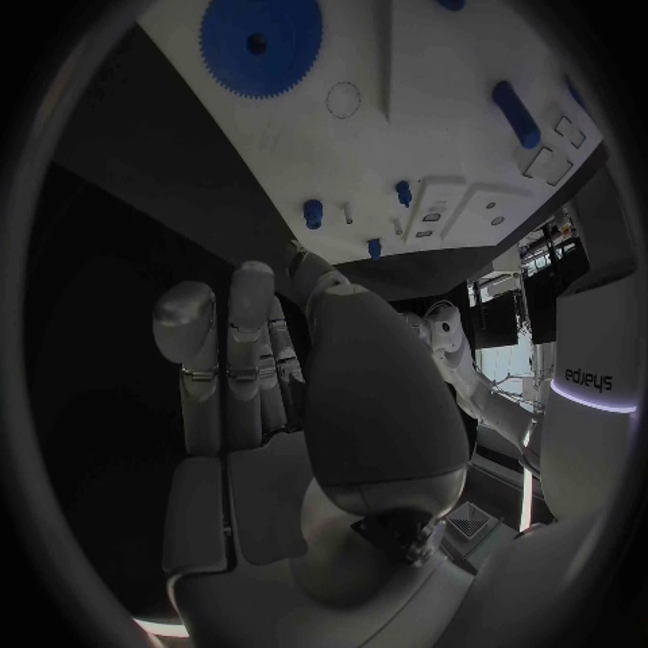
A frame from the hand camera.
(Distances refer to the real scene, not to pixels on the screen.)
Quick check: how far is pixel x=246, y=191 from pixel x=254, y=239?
About 8.7 centimetres
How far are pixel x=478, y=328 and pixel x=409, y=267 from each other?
About 144.3 centimetres
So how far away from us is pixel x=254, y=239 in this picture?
About 24.0 centimetres
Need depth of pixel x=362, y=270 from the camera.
About 38.4 centimetres
